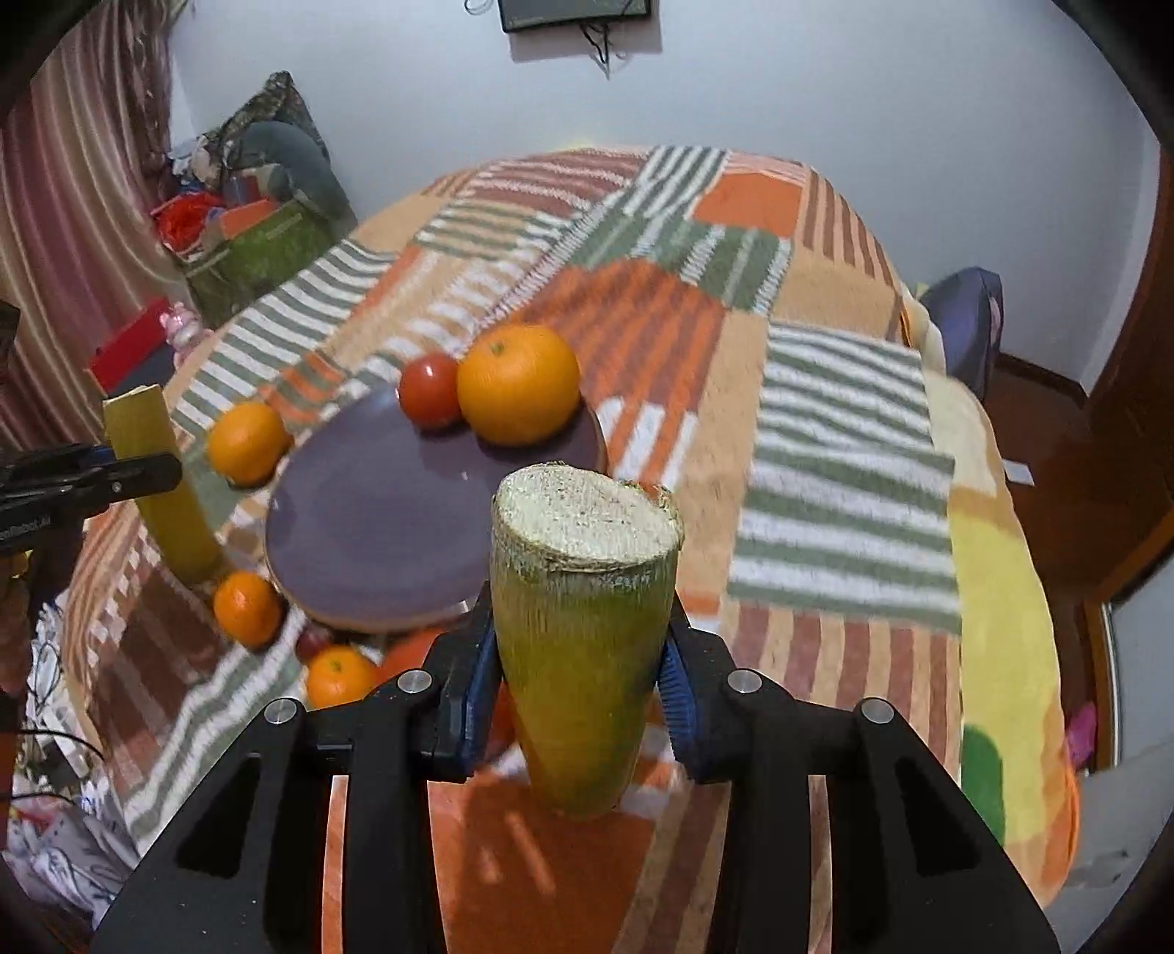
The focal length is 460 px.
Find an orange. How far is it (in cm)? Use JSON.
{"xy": [519, 372], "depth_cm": 21.3}
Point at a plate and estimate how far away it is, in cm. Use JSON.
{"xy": [376, 525], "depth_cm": 22.2}
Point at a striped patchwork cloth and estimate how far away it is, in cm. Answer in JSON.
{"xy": [731, 312], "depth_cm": 31.7}
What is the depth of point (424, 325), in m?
0.32
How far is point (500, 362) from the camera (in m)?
0.22
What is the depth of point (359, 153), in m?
1.10
